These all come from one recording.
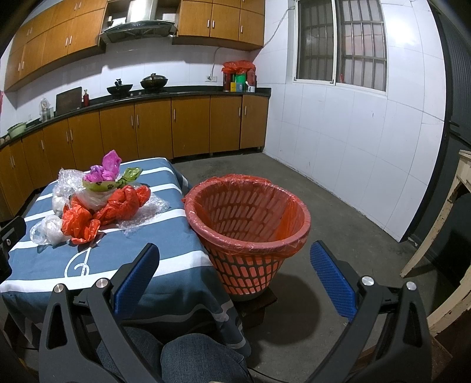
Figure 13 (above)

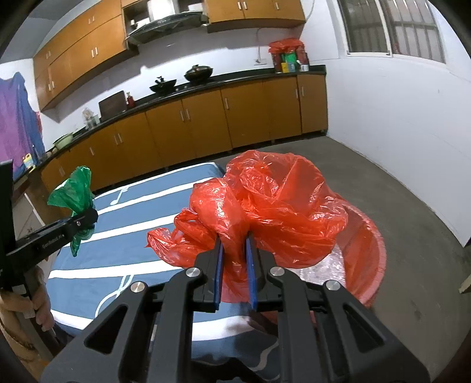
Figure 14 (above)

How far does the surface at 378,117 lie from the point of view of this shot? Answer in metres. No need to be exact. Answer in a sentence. The range from the camera to the surface at 378,117 is 1.1 metres.
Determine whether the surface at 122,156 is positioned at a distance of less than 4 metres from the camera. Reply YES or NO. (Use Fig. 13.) YES
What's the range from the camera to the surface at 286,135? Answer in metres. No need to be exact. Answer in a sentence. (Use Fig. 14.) The range from the camera to the surface at 286,135 is 1.9 metres.
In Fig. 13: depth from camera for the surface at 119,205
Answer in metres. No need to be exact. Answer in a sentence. The surface at 119,205 has a depth from the camera of 0.3 metres.
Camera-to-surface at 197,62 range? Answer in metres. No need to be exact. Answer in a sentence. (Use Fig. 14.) The distance between the camera and the surface at 197,62 comes out to 1.7 metres.
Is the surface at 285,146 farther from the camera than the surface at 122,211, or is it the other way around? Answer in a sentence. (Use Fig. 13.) Between the surface at 285,146 and the surface at 122,211, the one lying at greater depth is the surface at 285,146.
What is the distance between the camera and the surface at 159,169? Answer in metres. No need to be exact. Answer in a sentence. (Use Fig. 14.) The distance from the camera to the surface at 159,169 is 1.9 metres.
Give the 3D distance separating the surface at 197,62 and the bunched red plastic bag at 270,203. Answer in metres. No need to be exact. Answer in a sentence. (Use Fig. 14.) Taking depth into account, the surface at 197,62 and the bunched red plastic bag at 270,203 are 2.3 metres apart.
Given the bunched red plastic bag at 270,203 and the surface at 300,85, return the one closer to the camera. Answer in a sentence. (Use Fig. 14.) The bunched red plastic bag at 270,203 and the surface at 300,85 differ in depth, and the closer of them is the bunched red plastic bag at 270,203.
